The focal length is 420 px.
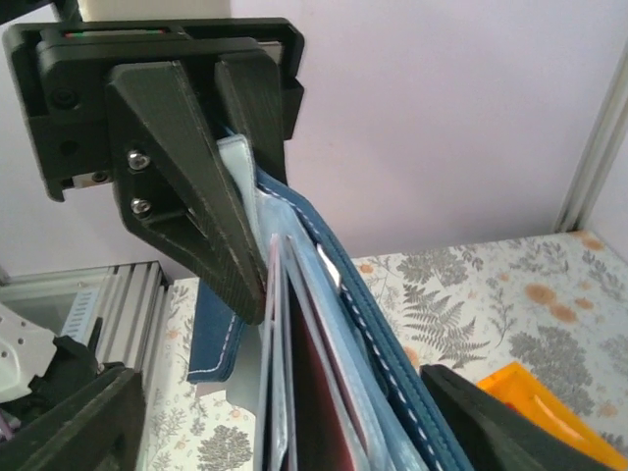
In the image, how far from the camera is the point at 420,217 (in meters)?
0.73

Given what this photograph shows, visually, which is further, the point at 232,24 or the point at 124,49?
the point at 232,24

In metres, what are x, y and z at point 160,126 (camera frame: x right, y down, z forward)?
(-0.043, -0.030, 0.113)

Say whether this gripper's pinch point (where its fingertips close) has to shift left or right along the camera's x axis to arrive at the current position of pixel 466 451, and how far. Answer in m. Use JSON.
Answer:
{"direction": "right", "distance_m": 0.032}

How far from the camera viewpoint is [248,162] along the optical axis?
0.357ft

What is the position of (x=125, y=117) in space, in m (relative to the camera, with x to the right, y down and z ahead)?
(-0.055, -0.034, 0.117)

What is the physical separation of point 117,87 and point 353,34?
0.48m

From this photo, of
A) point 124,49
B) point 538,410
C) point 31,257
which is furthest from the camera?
point 31,257

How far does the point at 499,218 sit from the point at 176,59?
0.73 metres

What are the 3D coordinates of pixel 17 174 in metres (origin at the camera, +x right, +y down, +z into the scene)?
(-0.442, -0.092, 0.586)

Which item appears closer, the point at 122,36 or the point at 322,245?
the point at 322,245

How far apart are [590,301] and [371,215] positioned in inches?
13.08

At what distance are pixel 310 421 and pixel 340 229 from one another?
65.3 cm

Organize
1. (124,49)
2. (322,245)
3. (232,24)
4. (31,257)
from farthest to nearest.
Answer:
(31,257)
(232,24)
(124,49)
(322,245)

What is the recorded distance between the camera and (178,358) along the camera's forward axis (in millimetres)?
572

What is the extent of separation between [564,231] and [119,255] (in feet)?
2.56

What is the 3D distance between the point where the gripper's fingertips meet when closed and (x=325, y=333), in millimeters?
28

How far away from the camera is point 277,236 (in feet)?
0.33

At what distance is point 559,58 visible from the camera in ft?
1.96

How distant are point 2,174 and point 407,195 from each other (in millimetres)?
626

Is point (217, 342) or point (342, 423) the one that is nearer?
point (342, 423)

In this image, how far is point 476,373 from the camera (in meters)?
0.54

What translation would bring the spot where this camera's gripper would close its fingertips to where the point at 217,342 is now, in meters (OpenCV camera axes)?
(-0.024, 0.000, 0.038)

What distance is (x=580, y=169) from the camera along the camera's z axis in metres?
0.71

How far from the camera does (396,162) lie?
660mm

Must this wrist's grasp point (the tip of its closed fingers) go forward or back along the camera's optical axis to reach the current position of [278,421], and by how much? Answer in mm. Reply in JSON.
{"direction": "back", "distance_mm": 21}

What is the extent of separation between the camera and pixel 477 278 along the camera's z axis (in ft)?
2.20
